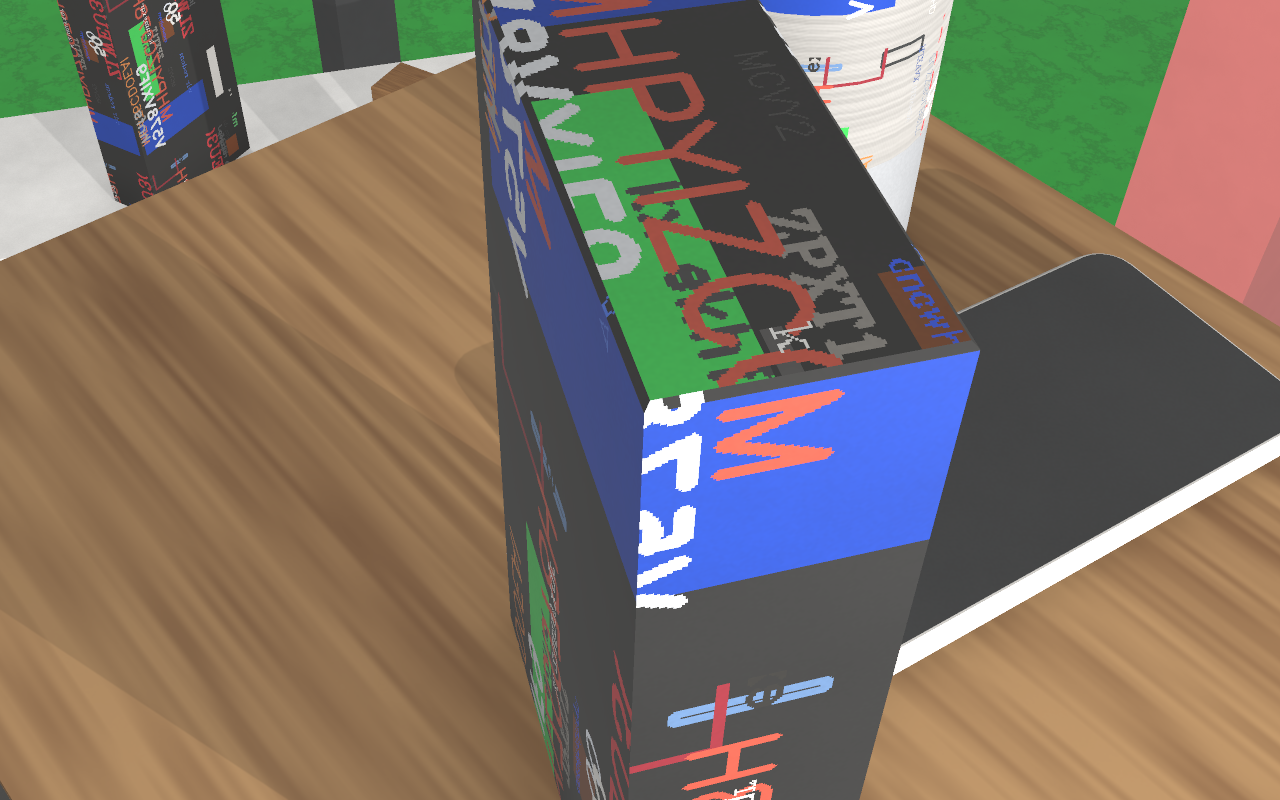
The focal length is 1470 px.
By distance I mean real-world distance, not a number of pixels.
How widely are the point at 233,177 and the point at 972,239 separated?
205 mm

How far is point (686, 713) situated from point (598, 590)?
0.063ft

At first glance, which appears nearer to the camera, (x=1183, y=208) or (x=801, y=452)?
(x=801, y=452)

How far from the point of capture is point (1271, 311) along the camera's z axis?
1.39 m

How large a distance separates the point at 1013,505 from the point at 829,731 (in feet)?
0.45

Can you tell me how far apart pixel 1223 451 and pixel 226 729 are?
22.6 centimetres

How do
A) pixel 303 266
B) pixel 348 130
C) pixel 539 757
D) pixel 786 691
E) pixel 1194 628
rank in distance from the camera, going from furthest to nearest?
pixel 348 130 → pixel 303 266 → pixel 1194 628 → pixel 539 757 → pixel 786 691

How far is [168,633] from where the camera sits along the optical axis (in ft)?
1.00

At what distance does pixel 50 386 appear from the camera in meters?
0.35

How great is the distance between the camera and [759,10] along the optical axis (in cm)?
19.3

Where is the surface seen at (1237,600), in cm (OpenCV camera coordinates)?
(12.9, 4.3, 31.7)

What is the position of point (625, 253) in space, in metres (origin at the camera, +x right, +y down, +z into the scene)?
(-0.002, -0.016, 0.159)

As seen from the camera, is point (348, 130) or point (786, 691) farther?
point (348, 130)

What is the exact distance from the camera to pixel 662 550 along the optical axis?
16.0cm

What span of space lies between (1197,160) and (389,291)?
1062 millimetres

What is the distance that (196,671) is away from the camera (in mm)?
298

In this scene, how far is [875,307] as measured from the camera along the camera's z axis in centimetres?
15.4

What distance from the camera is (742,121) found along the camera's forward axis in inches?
6.93

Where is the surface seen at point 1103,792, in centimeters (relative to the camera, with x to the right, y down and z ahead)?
(9.0, 7.6, 28.5)

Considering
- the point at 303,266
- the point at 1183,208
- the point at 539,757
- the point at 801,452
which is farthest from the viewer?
the point at 1183,208

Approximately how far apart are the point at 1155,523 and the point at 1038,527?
1.17 inches

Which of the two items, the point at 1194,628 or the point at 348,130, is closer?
the point at 1194,628

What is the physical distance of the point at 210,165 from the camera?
3.309ft
